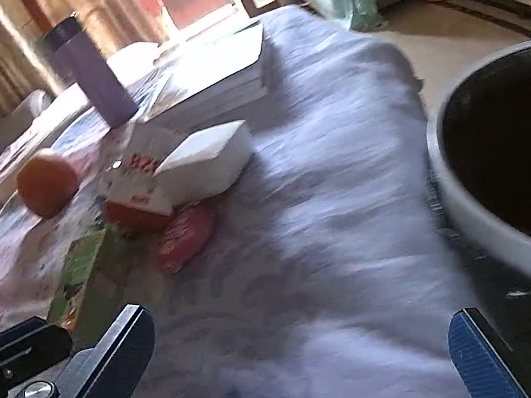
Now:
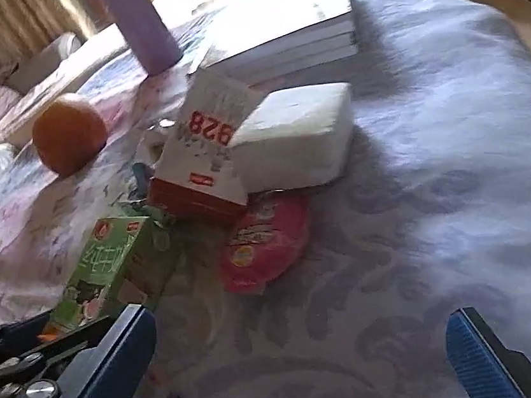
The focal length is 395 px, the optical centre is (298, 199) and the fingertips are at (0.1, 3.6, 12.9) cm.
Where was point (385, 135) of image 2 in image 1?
[271, 155]
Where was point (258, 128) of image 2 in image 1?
[174, 159]
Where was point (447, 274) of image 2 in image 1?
[295, 241]
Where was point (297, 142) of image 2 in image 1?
[196, 166]
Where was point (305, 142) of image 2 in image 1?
[201, 166]
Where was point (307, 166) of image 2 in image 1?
[205, 182]
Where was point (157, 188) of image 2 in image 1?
[109, 208]
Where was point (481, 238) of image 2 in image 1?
[320, 214]
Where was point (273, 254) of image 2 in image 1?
[185, 244]
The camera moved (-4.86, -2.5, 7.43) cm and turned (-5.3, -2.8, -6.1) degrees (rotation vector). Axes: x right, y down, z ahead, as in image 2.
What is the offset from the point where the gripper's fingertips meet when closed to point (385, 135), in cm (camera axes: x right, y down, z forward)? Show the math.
In image 1: (271, 155)
Lens distortion: small
Without the rotation = (271, 155) rotated by (5.3, 2.8, 6.1) degrees = (297, 116)
Shift in x = 297 − 385 = -88 px
Pixels from centre = 297 − 298 = -1 px
Depth = (focal length × move right − pixels from centre × move ahead) ÷ shift = (395 × (-4.86) − (-1) × 7.43) ÷ (-88) = (-1919.7 − (-7.43)) ÷ (-88) = -1912.27 ÷ (-88) = 21.7 cm
Right of the camera = (x − centre x) × depth ÷ focal length = (385 − 298) × 21.7 ÷ 395 = 4.8 cm
Down from the camera = (y − centre y) × depth ÷ focal length = (135 − 199) × 21.7 ÷ 395 = -3.5 cm
From the fingertips = (right, down, depth) − fingertips = (4.8, -3.5, 21.7) − (0.1, 3.6, 12.9) = (4.7, -7.1, 8.8) cm
Between the fingers? no
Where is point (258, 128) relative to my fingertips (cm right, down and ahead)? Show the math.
In image 1: (174, 159)
Lens distortion: too large to triangulate
Depth by eye ≈ 18.9 cm
Right of the camera = (x − centre x) × depth ÷ focal length = (258 − 298) × 18.9 ÷ 395 = -1.9 cm
Down from the camera = (y − centre y) × depth ÷ focal length = (128 − 199) × 18.9 ÷ 395 = -3.4 cm
From the fingertips = (right, down, depth) − fingertips = (-1.9, -3.4, 18.9) − (0.1, 3.6, 12.9) = (-2.0, -7.0, 6.0) cm
Between the fingers? no
